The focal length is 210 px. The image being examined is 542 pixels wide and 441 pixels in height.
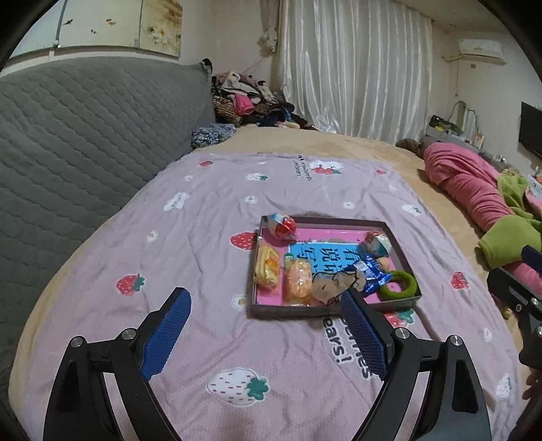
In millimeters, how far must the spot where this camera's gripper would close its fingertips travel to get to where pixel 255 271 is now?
216

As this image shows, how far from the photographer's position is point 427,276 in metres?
0.35

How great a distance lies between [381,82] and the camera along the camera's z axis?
1857 millimetres

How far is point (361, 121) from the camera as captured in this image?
7.256 ft

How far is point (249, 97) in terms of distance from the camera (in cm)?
157.4

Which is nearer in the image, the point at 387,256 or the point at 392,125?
the point at 387,256

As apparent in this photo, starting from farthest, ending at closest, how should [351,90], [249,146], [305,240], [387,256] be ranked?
[351,90], [249,146], [305,240], [387,256]

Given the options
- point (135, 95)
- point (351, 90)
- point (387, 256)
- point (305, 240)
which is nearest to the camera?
point (387, 256)

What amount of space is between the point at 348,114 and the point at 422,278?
8.090 ft

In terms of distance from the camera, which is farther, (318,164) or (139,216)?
(318,164)

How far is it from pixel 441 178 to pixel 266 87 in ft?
5.96

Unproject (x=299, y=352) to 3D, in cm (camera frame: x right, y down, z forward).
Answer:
(4.4, 17.0, 25.9)

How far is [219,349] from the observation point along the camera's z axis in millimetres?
255

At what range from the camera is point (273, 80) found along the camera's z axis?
2.07 metres

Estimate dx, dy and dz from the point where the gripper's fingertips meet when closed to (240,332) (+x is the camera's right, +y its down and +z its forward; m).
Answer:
(-0.041, 0.113, 0.151)

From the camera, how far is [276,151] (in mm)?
975

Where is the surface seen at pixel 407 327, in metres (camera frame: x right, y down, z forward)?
(0.241, 0.164, 0.274)

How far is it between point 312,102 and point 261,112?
0.88m

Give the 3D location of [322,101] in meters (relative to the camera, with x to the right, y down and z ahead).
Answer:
(0.645, -1.541, 2.056)

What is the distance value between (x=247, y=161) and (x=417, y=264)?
685mm

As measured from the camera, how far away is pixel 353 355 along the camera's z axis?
0.25 m

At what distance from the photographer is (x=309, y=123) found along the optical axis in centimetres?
214.6

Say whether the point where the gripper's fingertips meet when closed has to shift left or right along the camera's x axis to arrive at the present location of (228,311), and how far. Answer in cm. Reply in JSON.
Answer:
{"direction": "left", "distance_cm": 6.3}

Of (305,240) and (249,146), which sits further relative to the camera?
(249,146)

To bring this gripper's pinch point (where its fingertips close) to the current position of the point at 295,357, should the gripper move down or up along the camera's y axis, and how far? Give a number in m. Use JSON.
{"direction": "down", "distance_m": 0.139}

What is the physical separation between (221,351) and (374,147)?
1434 millimetres

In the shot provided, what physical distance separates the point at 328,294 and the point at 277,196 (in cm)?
35.2
